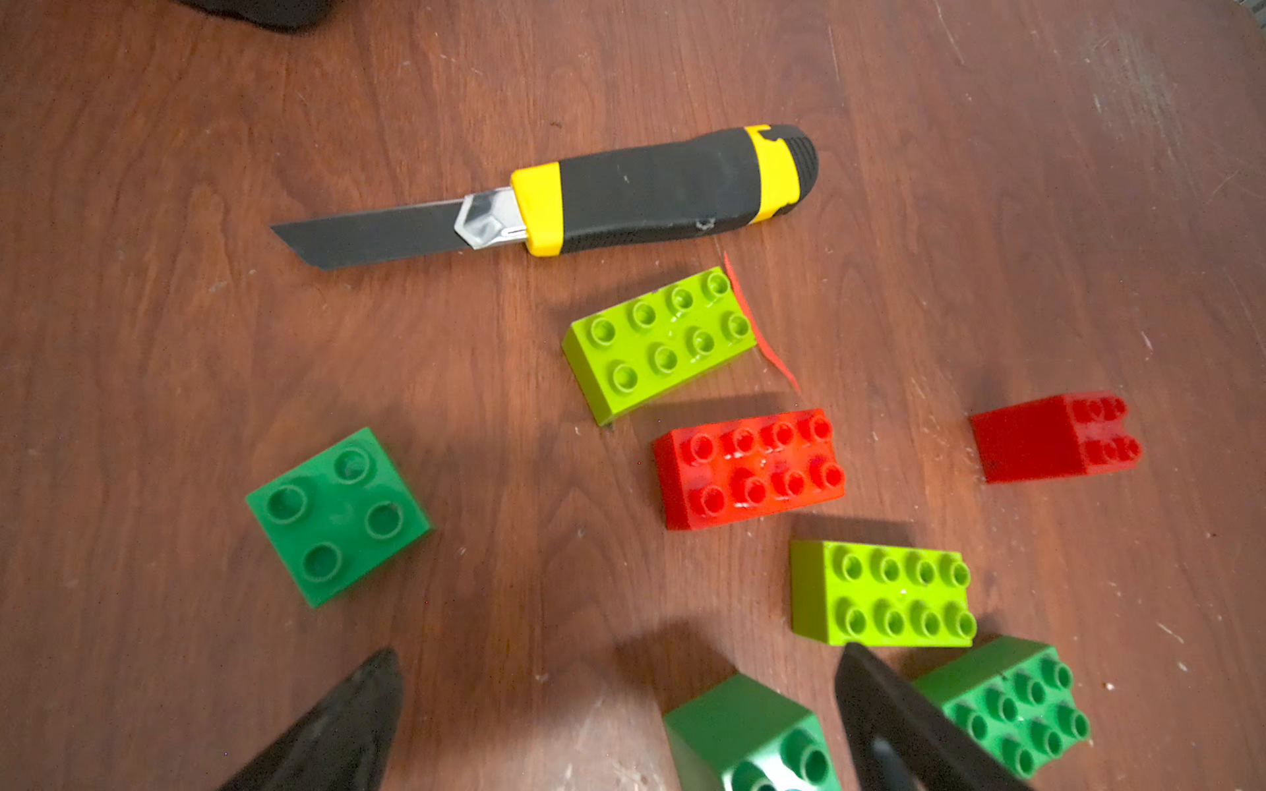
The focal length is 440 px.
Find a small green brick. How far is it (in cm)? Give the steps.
Location: (752, 738)
Edges: (668, 732), (822, 732)
Size in the image = 822 - 668 = 154 px
True size: about 4.4 cm
Depth = focal length * true size / size in the image = 440 * 4.4 / 154 = 12.6 cm
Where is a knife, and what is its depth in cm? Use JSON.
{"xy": [615, 191], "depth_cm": 16.4}
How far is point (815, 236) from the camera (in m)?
0.210
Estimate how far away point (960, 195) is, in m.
0.248
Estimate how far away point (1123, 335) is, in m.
0.260
